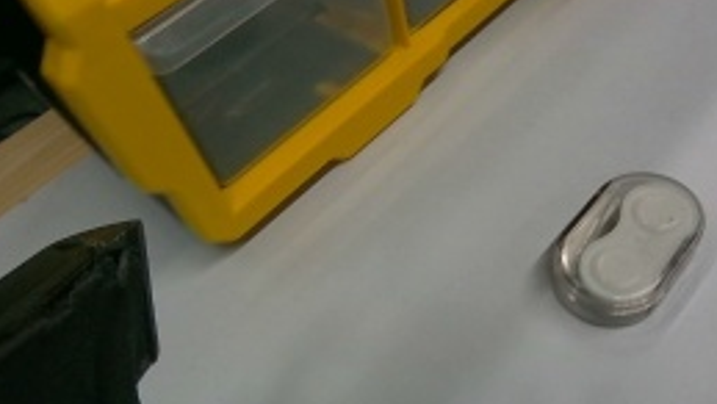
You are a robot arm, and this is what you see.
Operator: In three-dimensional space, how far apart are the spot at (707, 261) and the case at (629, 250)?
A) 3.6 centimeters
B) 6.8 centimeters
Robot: A
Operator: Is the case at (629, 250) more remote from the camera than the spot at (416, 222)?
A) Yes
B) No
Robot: B
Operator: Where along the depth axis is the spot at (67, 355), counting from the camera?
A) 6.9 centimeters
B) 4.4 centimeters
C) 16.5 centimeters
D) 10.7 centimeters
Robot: A
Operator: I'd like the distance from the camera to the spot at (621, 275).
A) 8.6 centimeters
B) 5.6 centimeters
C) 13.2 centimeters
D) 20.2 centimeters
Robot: D
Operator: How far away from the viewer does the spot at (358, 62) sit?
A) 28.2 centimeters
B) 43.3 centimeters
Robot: A
